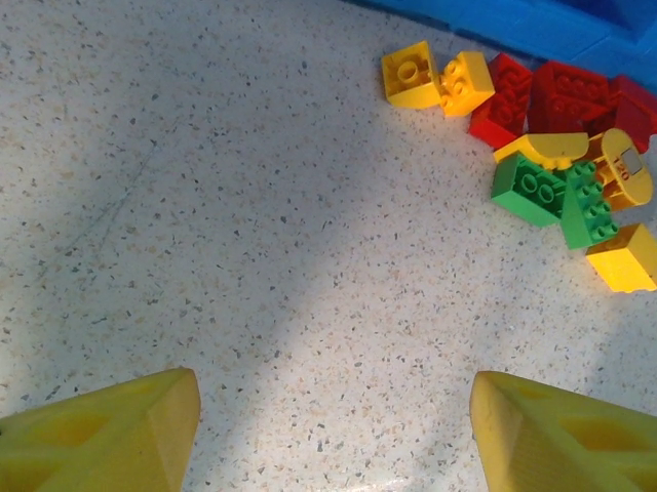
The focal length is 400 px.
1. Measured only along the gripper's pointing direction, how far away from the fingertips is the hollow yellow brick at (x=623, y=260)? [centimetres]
19.0 cm.
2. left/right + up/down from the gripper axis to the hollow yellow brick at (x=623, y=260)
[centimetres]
21.2 cm to the right and 6.9 cm down.
